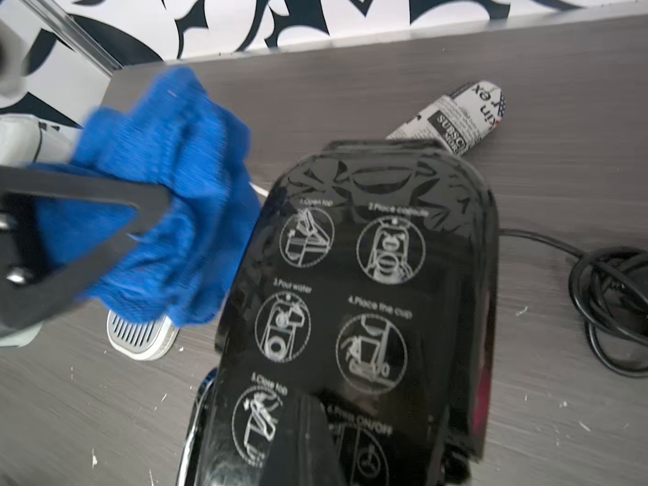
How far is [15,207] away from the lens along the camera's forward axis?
0.377 feet

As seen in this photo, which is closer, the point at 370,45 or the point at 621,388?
the point at 621,388

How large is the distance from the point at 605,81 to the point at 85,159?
1.512 ft

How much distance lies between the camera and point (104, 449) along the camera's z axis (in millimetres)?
405

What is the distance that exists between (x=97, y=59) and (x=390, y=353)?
0.855 m

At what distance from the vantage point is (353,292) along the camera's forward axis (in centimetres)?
11.0

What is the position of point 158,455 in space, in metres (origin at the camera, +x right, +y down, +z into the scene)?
(-0.204, 0.242, 0.377)

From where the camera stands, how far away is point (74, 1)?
547mm

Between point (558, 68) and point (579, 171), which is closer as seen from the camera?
point (579, 171)

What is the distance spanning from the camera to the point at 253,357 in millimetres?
116

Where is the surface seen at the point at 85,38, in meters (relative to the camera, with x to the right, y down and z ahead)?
(-0.506, -0.405, 0.622)

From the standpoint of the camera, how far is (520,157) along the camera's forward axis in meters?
0.336

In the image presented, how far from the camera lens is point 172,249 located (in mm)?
146

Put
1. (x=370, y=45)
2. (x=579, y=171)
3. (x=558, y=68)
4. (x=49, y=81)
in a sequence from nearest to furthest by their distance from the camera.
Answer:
(x=579, y=171), (x=558, y=68), (x=370, y=45), (x=49, y=81)

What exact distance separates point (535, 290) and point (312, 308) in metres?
0.273

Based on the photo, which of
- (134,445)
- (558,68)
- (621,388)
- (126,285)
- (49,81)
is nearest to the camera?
(126,285)

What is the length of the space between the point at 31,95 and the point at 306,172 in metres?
0.748

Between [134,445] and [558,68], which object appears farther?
[134,445]

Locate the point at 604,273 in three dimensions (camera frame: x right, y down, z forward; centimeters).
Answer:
(23.1, 2.3, 27.2)

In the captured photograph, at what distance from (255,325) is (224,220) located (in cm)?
6.3

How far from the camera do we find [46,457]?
0.435 m

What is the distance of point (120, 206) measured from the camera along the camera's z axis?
0.451 feet

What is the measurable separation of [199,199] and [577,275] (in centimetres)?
29.9
